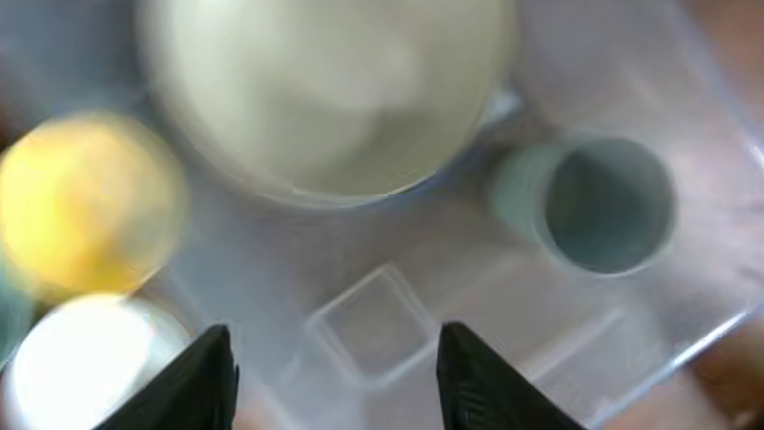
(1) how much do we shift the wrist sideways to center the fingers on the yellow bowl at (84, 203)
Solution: Left by 18.6 centimeters.
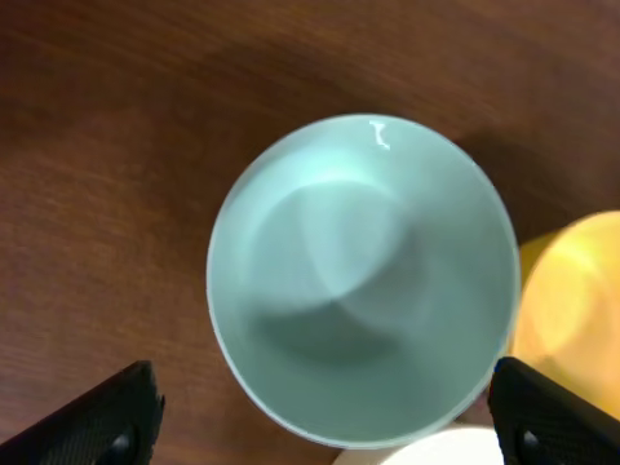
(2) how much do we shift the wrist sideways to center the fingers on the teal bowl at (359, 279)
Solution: Right by 1.5 centimeters.
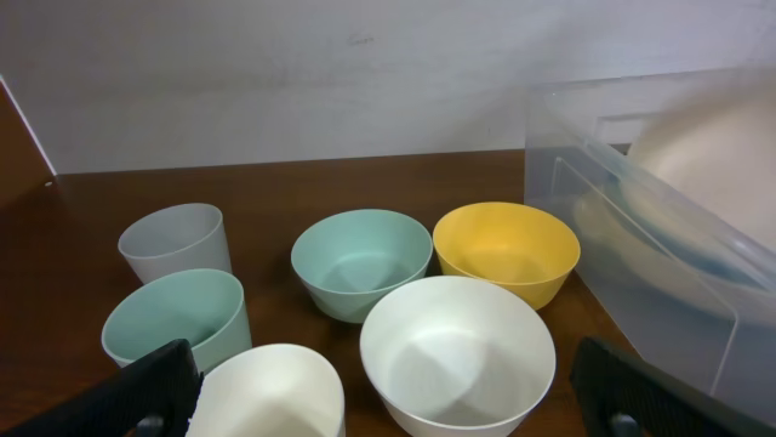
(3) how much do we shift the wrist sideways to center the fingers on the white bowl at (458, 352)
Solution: Right by 5.0 centimeters.
